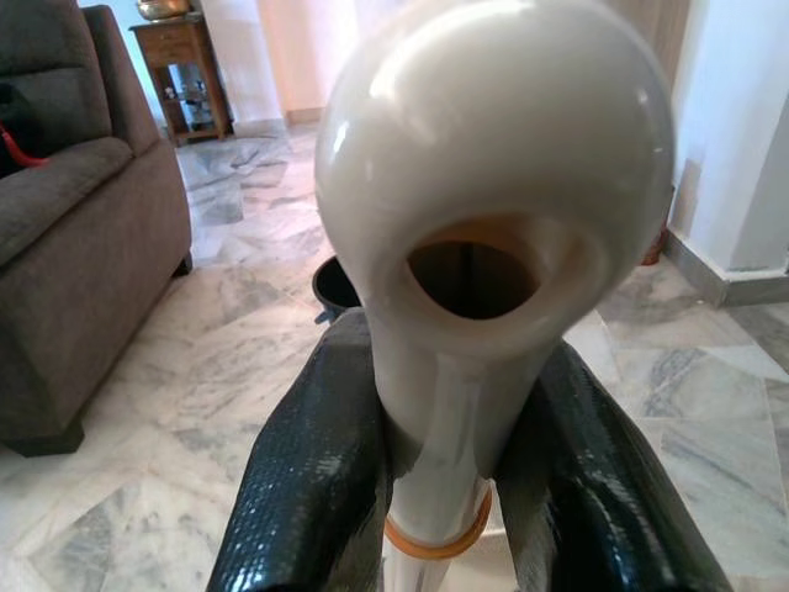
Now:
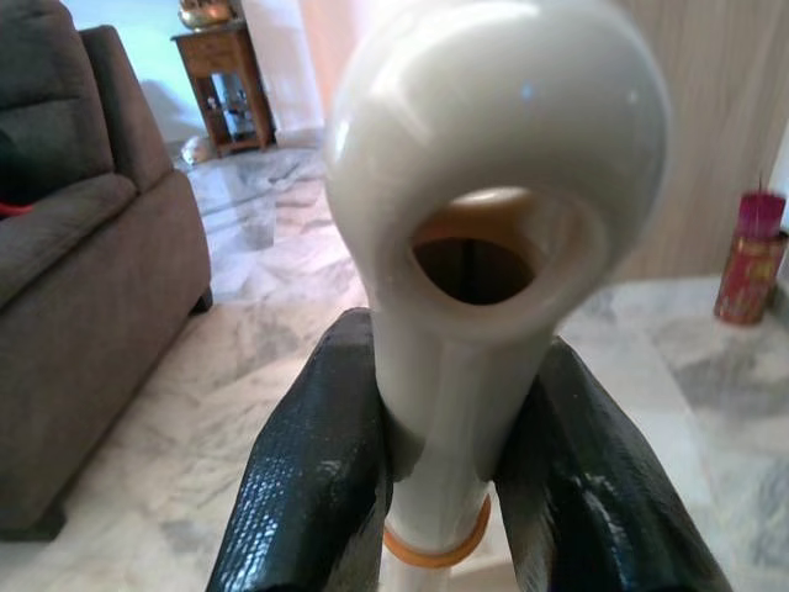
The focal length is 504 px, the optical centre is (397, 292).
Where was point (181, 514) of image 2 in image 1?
[191, 425]
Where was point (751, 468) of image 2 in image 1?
[647, 357]
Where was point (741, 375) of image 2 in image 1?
[642, 298]
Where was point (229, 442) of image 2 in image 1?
[226, 369]
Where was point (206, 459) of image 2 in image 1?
[206, 384]
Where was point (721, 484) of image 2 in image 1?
[626, 369]
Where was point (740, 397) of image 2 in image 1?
[641, 312]
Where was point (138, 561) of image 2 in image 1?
[158, 459]
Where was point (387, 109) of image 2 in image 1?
moved
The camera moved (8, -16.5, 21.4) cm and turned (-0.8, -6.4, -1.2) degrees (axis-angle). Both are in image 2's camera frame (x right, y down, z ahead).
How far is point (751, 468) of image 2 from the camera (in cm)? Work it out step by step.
Same point in image 1: (647, 357)
Lens distortion: small
Without the rotation = (647, 357) rotated by (0.8, 6.4, 1.2) degrees = (720, 360)
Parallax in y = 360 − 468 = -108 px
Pixels from centre = 360 − 292 = 68 px
Depth = (focal length × move down − pixels from centre × move ahead) ÷ parallax = (504 × (-16.5) − 68 × 21.4) ÷ (-108) = (-8316 − 1455.2) ÷ (-108) = -9771.2 ÷ (-108) = 90.5 cm
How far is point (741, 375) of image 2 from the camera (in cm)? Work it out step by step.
Same point in image 1: (642, 298)
Lens distortion: small
Without the rotation = (642, 298) rotated by (0.8, 6.4, 1.2) degrees = (716, 297)
Parallax in y = 297 − 375 = -78 px
Pixels from centre = 297 − 292 = 5 px
Depth = (focal length × move down − pixels from centre × move ahead) ÷ parallax = (504 × (-16.5) − 5 × 21.4) ÷ (-78) = (-8316 − 107) ÷ (-78) = -8423 ÷ (-78) = 108.0 cm
